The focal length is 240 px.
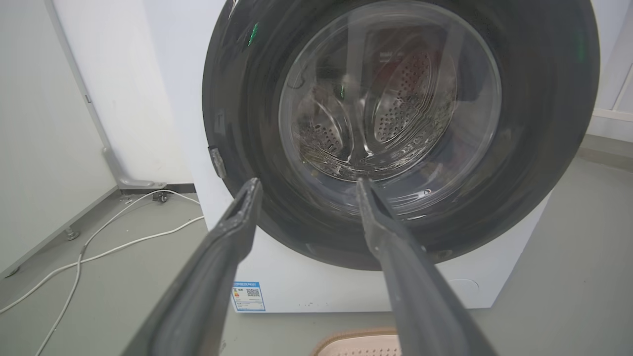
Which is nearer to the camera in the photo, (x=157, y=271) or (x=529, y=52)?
(x=529, y=52)

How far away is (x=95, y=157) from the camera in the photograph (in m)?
0.967

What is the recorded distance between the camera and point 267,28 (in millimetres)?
284

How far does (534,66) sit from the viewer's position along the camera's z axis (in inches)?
11.07

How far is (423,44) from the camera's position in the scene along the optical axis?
327 mm

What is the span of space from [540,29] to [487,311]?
2.095ft

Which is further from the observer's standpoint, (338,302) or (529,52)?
(338,302)

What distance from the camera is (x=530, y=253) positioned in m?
0.723

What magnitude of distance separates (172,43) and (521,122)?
0.479 meters

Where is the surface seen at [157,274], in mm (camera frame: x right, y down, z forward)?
(-510, 335, 763)

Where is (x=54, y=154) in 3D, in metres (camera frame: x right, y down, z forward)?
(-0.926, -0.056, 0.814)

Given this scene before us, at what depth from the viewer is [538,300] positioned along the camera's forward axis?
597 millimetres

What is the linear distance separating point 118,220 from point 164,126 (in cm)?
45.6

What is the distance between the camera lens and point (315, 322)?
60.6 cm

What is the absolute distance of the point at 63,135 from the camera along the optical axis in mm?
835

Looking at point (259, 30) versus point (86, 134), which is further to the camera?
point (86, 134)

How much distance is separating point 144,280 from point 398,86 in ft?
2.972

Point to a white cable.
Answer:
(104,254)
